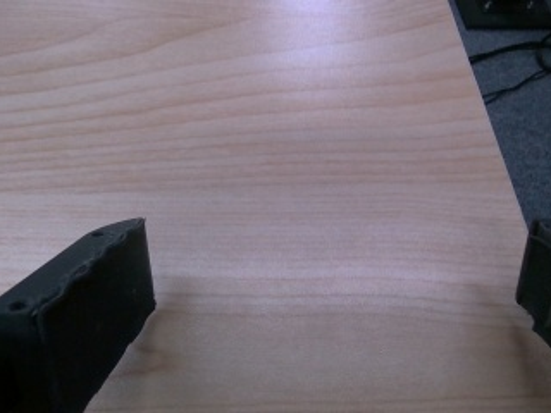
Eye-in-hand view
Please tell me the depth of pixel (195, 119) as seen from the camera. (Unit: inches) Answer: It's 5.7 inches away.
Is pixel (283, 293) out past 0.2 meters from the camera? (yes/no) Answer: No.
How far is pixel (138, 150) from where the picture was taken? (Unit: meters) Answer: That's 0.139 meters.
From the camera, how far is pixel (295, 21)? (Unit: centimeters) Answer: Looks like 17.0 centimeters.
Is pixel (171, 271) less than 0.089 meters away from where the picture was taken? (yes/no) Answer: No.
